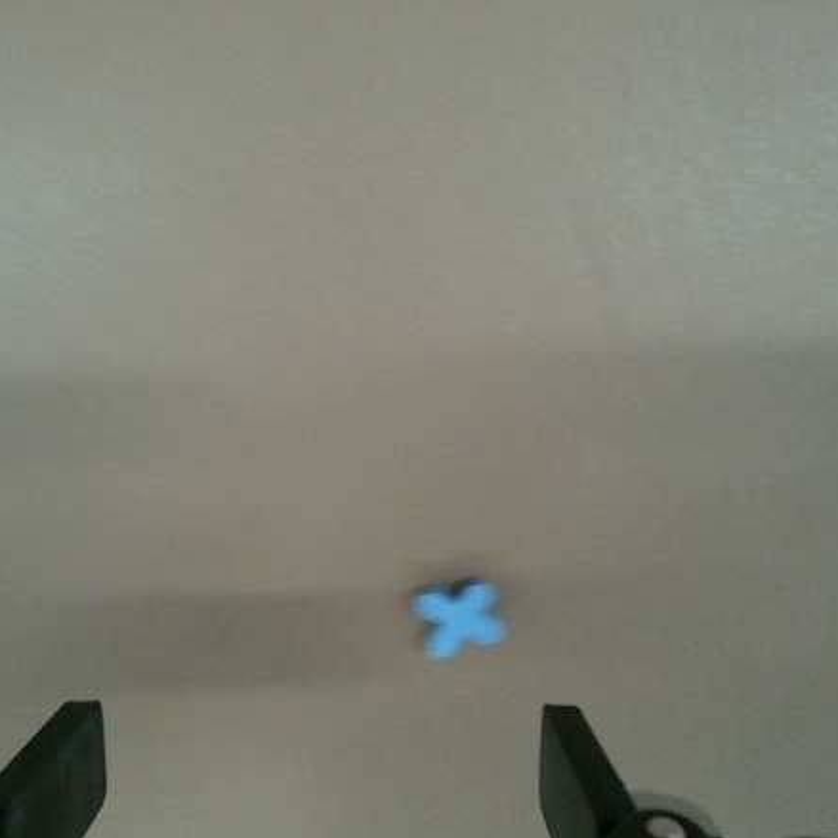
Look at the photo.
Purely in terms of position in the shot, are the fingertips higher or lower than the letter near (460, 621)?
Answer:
Lower
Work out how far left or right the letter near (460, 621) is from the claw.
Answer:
Right by 4 centimetres
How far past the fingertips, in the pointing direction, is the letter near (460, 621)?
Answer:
8 centimetres
